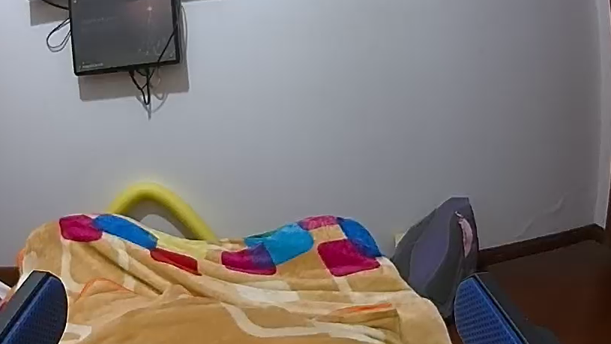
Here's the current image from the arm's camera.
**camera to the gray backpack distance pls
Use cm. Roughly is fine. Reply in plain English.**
The gray backpack appears at a camera distance of 151 centimeters.

